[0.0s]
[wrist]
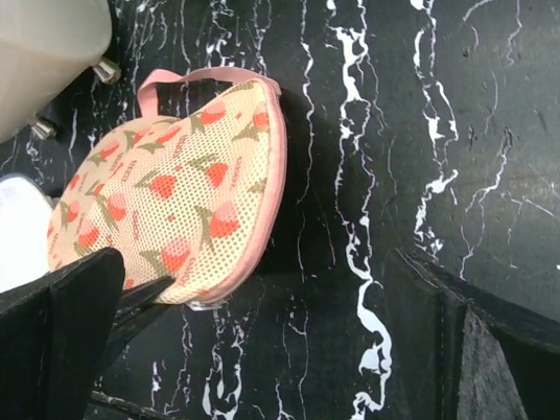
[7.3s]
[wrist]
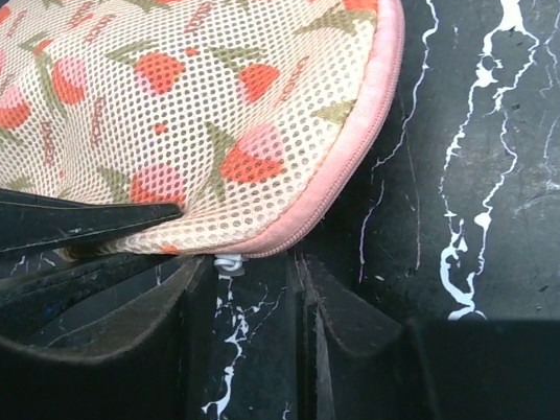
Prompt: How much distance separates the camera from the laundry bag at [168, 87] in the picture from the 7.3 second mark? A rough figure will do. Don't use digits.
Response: One hundred eighty millimetres.

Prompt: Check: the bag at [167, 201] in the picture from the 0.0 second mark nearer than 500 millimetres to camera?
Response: Yes.

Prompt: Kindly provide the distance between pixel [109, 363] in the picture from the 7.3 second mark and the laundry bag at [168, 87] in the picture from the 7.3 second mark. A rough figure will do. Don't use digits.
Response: One hundred forty-nine millimetres.

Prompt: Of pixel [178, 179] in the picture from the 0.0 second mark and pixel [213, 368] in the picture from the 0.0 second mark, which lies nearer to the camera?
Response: Pixel [178, 179] in the picture from the 0.0 second mark.

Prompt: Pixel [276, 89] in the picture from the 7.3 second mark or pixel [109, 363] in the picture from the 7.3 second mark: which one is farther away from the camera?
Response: Pixel [276, 89] in the picture from the 7.3 second mark.

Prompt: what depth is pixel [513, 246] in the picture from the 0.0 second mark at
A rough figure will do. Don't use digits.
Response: Two hundred seventy-four millimetres.

